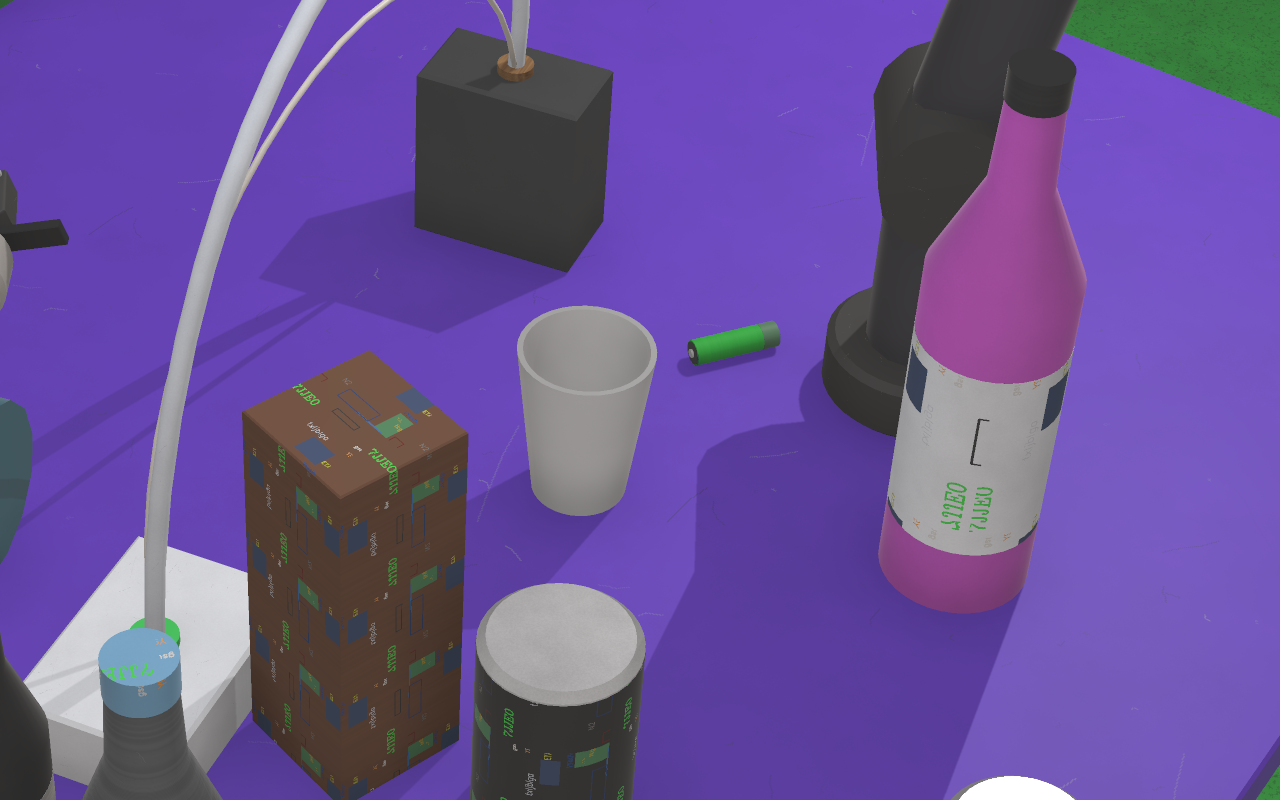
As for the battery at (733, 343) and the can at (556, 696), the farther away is the battery.
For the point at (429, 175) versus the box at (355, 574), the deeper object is the point at (429, 175).
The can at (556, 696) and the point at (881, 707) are 0.2 m apart.
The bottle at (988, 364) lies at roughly 1.4 m from the camera.
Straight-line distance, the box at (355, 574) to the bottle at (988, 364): 0.3 m.
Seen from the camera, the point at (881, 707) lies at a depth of 1.4 m.
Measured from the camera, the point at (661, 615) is 1.4 m away.
